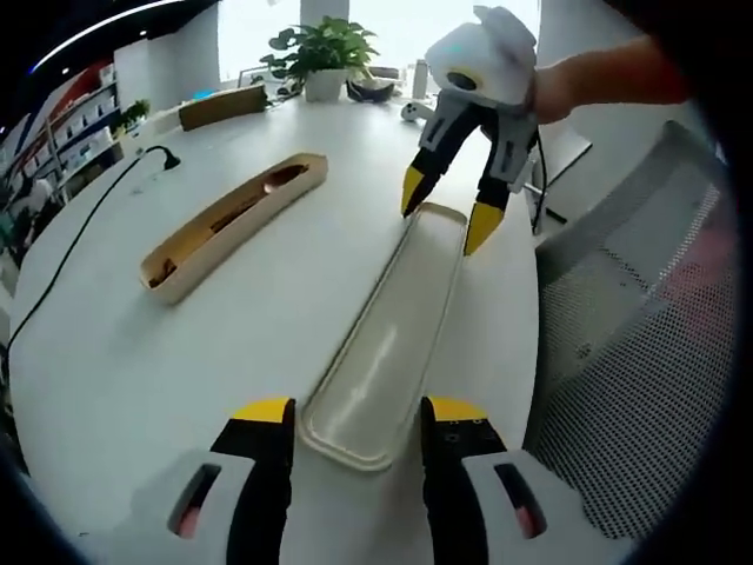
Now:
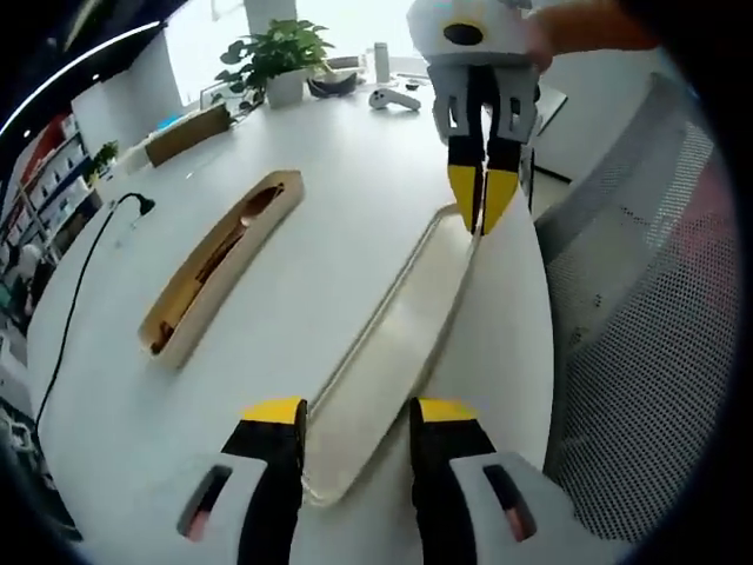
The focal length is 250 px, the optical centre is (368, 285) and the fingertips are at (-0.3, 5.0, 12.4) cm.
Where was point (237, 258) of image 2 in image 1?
[253, 217]
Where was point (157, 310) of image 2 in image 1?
[165, 247]
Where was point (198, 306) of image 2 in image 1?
[205, 252]
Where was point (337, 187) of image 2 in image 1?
[358, 179]
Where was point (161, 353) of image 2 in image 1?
[158, 288]
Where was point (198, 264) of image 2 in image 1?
[215, 216]
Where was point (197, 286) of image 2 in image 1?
[209, 234]
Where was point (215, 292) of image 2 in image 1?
[226, 243]
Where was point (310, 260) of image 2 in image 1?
[321, 233]
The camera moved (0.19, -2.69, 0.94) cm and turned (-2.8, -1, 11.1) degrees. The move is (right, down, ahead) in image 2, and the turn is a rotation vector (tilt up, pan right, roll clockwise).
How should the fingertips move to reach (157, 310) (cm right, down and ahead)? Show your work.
Match in image 1: (165, 247)
Lens distortion: too large to triangulate
Depth ≈ 15.4 cm
Right of the camera ≈ -17.9 cm
Down from the camera ≈ 2.1 cm
Offset = (right, down, depth) - fingertips = (-17.9, 2.1, 15.4) - (-0.3, 5.0, 12.4) = (-17.6, -2.9, 3.0) cm
Between the fingers? no
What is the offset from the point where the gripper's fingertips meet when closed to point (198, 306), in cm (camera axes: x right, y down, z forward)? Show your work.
Match in image 1: (205, 252)
Lens distortion: too large to triangulate
Depth ≈ 15.9 cm
Right of the camera ≈ -13.1 cm
Down from the camera ≈ 1.6 cm
Offset = (right, down, depth) - fingertips = (-13.1, 1.6, 15.9) - (-0.3, 5.0, 12.4) = (-12.8, -3.4, 3.5) cm
Between the fingers? no
